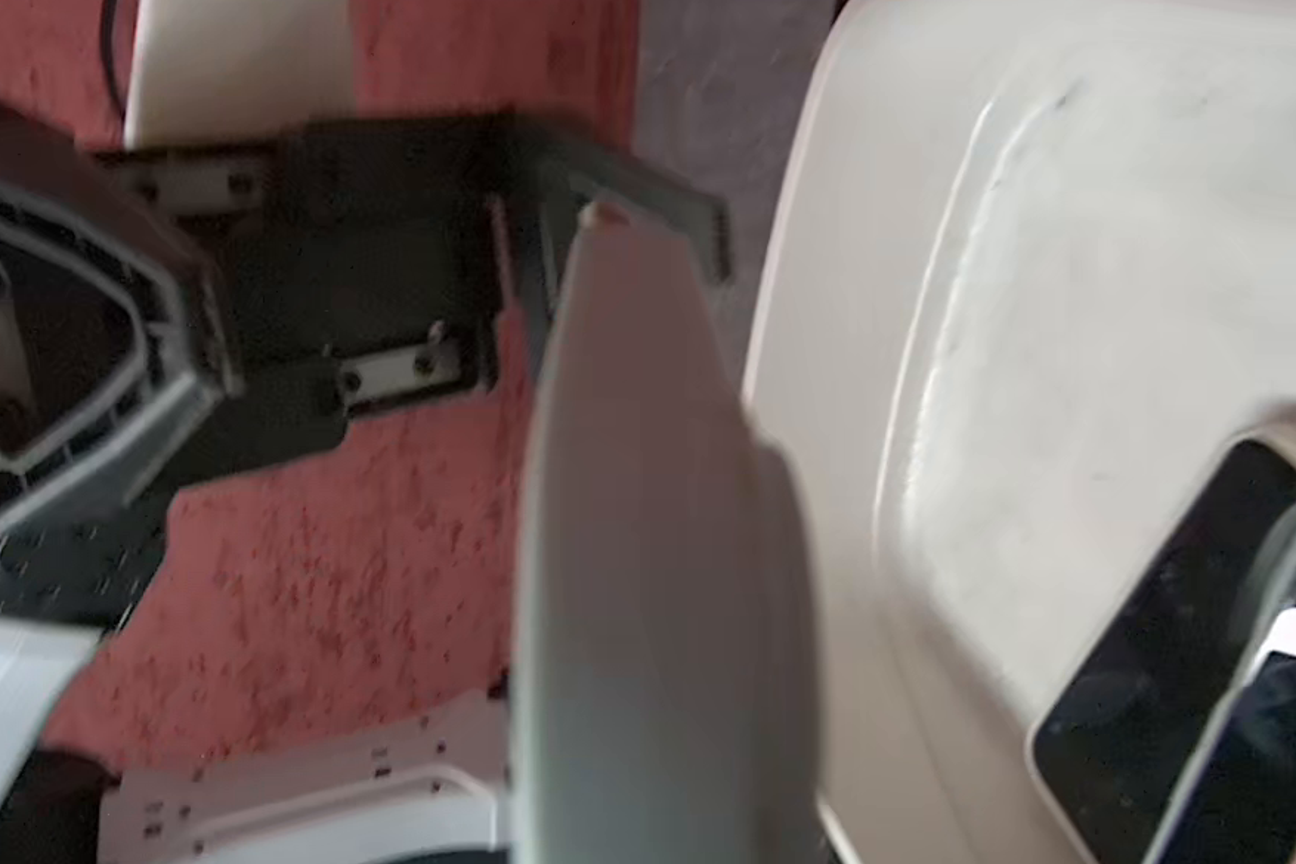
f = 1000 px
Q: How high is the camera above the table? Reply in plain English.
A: It's 27.2 centimeters up.
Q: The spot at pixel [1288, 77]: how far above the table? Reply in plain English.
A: It's 0.0 centimeters up.
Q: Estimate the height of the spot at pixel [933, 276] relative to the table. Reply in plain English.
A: It's 0.0 centimeters up.
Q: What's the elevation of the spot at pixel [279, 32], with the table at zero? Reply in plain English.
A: Its height is 26.1 centimeters.
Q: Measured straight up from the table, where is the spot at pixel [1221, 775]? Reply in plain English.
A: Its height is 3.0 centimeters.
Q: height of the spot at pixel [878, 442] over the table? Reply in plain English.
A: Its height is 1.6 centimeters.
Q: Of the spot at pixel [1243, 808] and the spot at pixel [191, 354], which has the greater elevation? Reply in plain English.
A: It's the spot at pixel [191, 354].
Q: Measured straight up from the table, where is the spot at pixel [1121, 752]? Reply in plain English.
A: It's 1.5 centimeters up.
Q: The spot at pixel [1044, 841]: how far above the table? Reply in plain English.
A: It's 2.0 centimeters up.
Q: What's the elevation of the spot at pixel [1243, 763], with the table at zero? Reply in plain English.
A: Its height is 3.0 centimeters.
